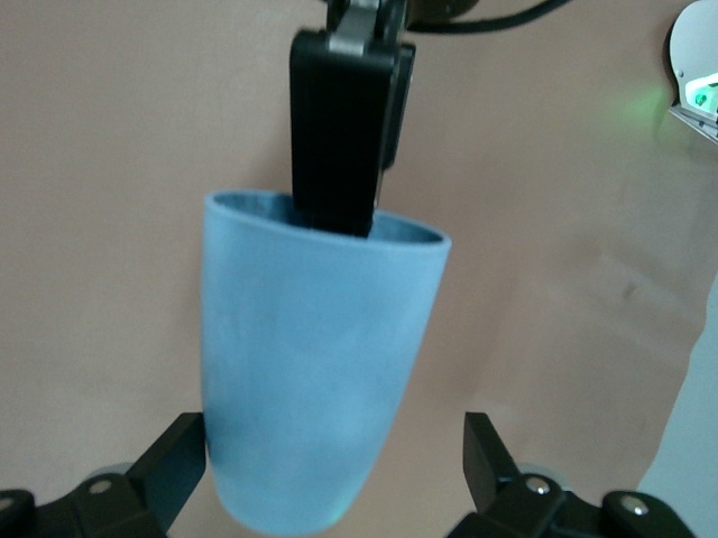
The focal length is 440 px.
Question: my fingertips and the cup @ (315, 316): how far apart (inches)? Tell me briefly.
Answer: The Euclidean distance from the gripper fingertips to the cup @ (315, 316) is 2.8 inches.

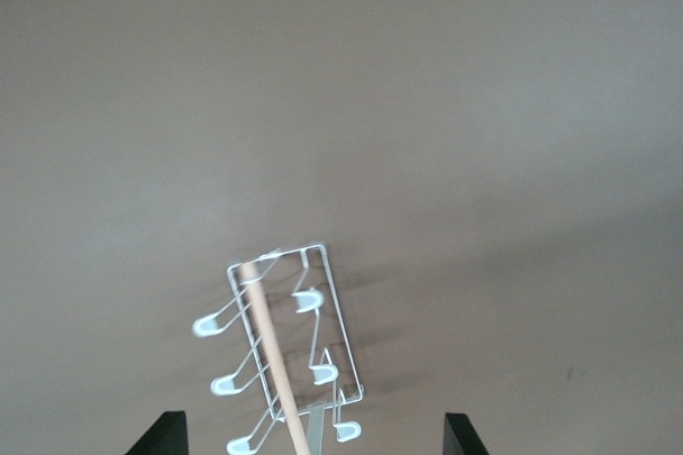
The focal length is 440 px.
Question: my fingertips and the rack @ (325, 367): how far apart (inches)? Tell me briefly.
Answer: The Euclidean distance from the gripper fingertips to the rack @ (325, 367) is 11.2 inches.

